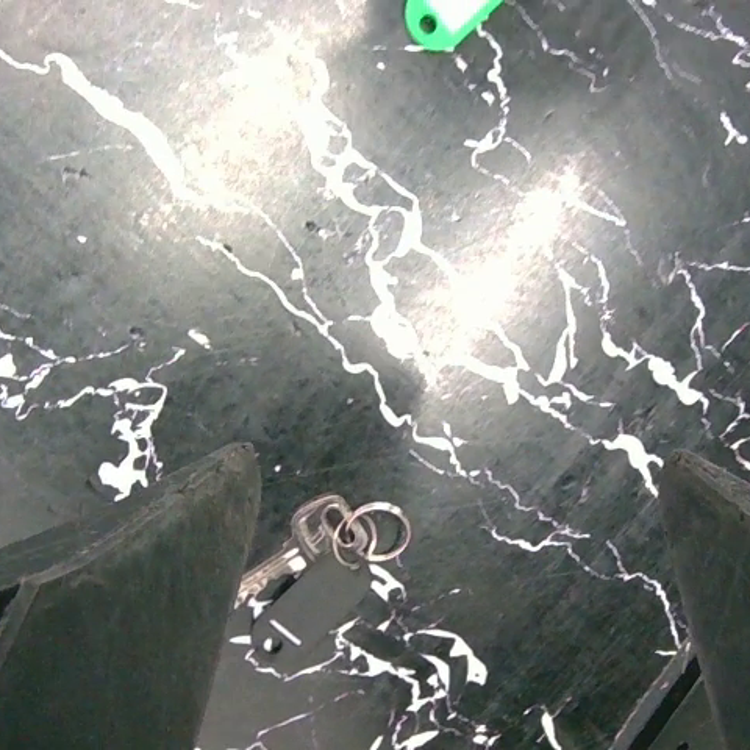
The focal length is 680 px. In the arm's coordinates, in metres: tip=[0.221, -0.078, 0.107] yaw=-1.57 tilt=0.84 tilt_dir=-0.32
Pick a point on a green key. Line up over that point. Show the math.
Green key: pixel (436, 35)
Going straight down, the gripper lands at: (372, 408)
Error right in the image ≈ 0.019 m
Error up in the image ≈ 0.124 m
Image right, in the arm's axes = (cos(yaw), sin(yaw)) = (cos(-1.57), sin(-1.57)) = (0.001, -1.000)
Image up, in the arm's axes = (-sin(yaw), cos(yaw)) = (1.000, 0.001)
Move = error right × image right + error up × image up = 0.019 × (0.001, -1.000) + 0.124 × (1.000, 0.001) = (0.124, -0.019) m
Target = tip + move = (0.221, -0.078) + (0.124, -0.019) = (0.345, -0.097) m
Distance to move = √(0.124² + (-0.019)²) = 0.125 m
Already lined up (within 0.02 m)? 0.125 ≥ 0.02, so no
